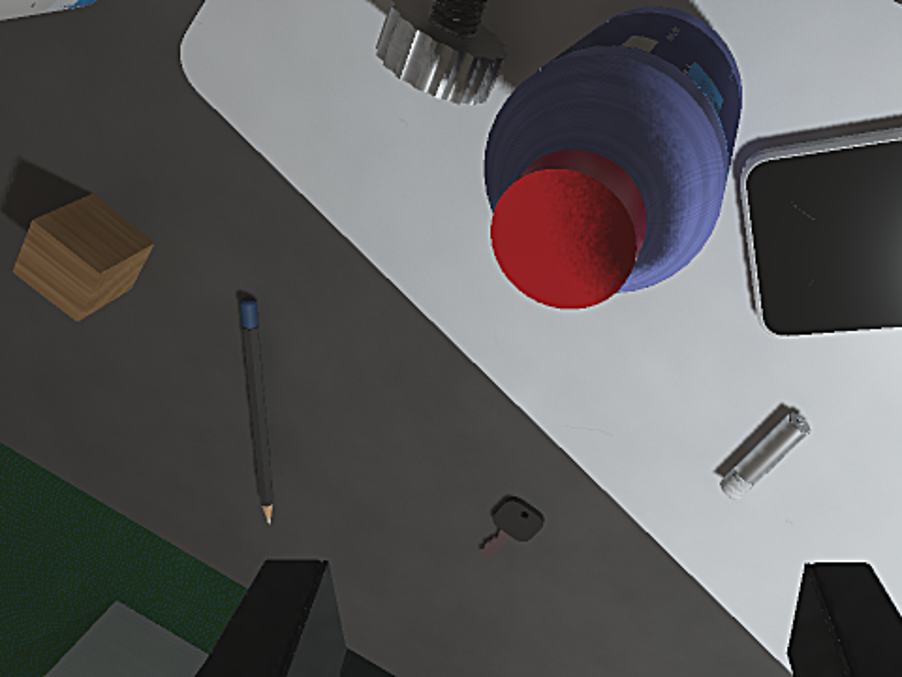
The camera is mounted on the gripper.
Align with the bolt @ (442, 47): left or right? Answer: Left
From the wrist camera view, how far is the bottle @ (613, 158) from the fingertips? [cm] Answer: 8.8cm
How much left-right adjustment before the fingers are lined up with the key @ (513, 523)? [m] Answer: Left: 0.023m
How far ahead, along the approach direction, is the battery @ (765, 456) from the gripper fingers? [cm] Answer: 15.1cm
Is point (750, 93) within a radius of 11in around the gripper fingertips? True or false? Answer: True
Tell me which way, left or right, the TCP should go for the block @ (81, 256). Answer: Left
